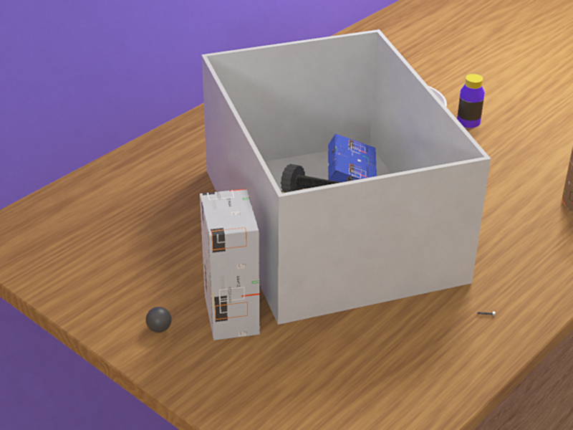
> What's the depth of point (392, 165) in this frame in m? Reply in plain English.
1.74 metres or so.
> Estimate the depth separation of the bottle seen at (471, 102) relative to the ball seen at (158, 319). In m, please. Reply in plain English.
The bottle seen at (471, 102) is 0.43 metres farther back.
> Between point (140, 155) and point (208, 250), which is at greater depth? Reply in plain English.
Point (140, 155), I'd say.
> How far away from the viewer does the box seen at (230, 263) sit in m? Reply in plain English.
1.36 metres or so.
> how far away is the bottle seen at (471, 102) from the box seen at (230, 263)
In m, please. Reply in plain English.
Looks like 0.69 metres.
